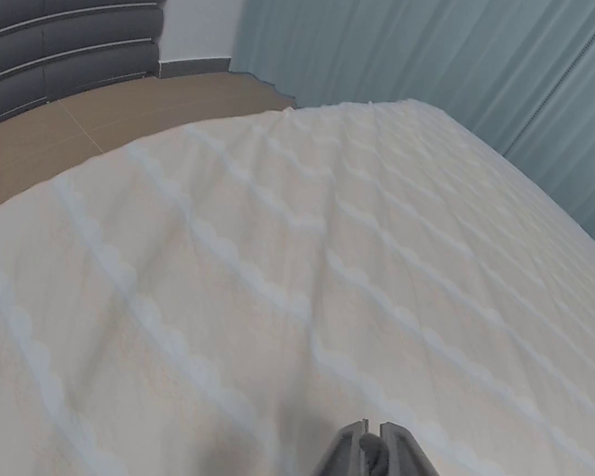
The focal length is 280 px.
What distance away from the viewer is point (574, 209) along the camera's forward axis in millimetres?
868

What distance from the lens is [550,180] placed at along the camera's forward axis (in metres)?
0.910

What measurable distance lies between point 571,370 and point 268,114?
1.725 ft

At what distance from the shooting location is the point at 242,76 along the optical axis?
177.8cm

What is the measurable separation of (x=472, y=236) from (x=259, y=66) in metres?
1.783

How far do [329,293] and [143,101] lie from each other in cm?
145.1

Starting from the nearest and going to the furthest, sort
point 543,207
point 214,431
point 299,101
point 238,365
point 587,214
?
point 214,431
point 238,365
point 543,207
point 587,214
point 299,101

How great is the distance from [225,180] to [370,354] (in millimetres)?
201

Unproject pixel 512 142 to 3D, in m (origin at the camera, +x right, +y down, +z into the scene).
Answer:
(0.874, -0.444, 0.972)

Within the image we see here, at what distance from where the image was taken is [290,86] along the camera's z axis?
162.0 cm

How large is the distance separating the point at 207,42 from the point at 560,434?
2090 mm

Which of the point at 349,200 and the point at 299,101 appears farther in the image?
the point at 299,101

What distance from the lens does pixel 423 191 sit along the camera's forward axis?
1.264 ft

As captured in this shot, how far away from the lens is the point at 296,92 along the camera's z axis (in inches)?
63.38

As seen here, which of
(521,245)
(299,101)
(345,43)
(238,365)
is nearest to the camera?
(238,365)

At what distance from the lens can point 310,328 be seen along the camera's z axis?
0.188 metres

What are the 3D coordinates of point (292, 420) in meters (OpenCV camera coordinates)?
(-0.007, 0.101, 0.143)

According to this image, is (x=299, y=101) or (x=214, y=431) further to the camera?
(x=299, y=101)

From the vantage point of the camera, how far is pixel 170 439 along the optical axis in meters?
0.124

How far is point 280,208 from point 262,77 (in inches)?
69.25

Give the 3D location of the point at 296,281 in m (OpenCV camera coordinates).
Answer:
(-0.001, 0.032, 0.213)

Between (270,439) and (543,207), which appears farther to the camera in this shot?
(543,207)

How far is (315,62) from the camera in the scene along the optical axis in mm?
1452
